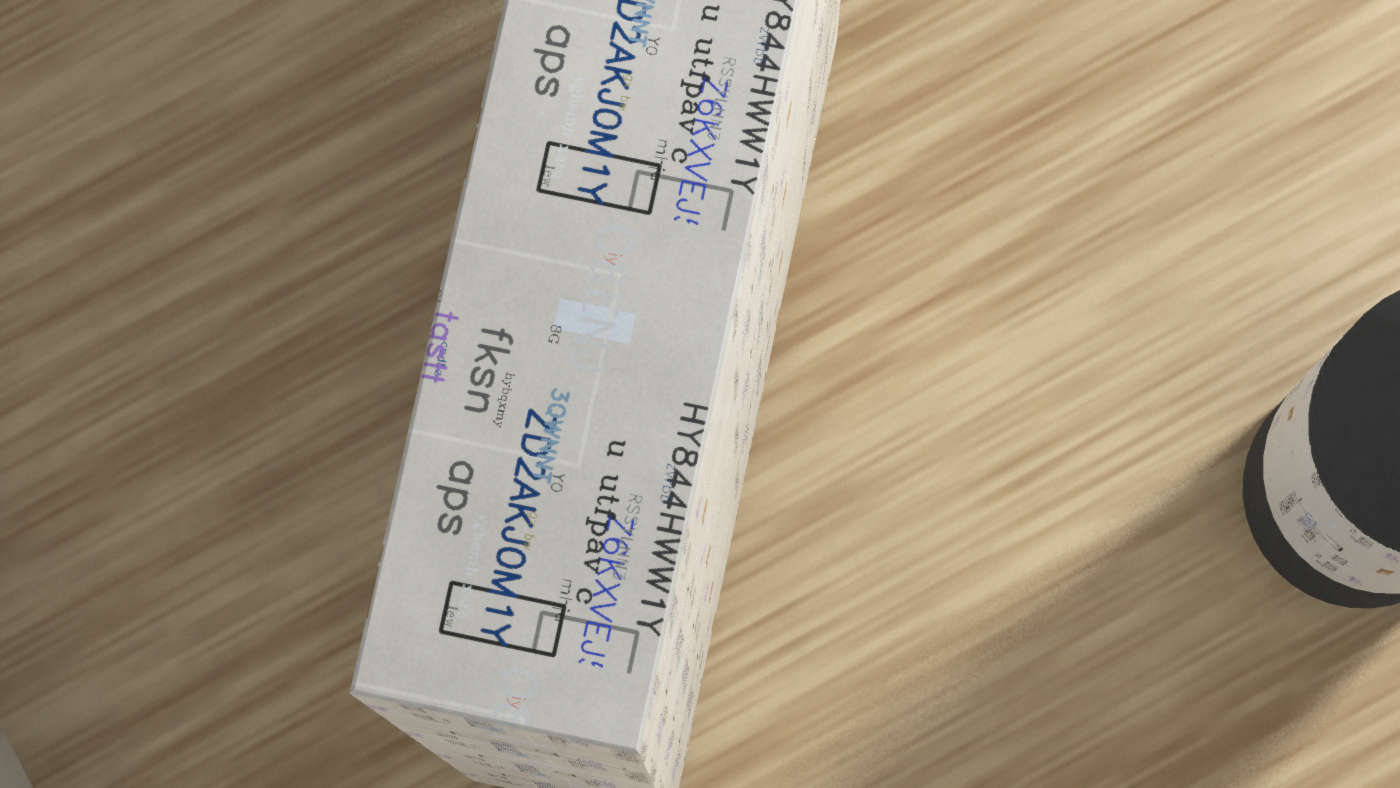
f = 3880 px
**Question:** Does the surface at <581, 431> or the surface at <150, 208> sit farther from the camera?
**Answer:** The surface at <150, 208>.

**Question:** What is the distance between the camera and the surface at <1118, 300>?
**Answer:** Around 98.7 centimetres.

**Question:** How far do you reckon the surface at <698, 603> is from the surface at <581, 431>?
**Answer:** Around 15.2 centimetres.

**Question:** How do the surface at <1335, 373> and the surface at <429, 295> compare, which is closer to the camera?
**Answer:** The surface at <1335, 373>.

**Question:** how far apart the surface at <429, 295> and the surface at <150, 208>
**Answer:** Around 7.5 centimetres.

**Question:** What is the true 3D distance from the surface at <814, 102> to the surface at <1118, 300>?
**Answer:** Around 12.0 centimetres.

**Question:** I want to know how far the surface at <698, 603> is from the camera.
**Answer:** Around 81.7 centimetres.

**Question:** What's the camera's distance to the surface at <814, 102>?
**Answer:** Around 91.0 centimetres.

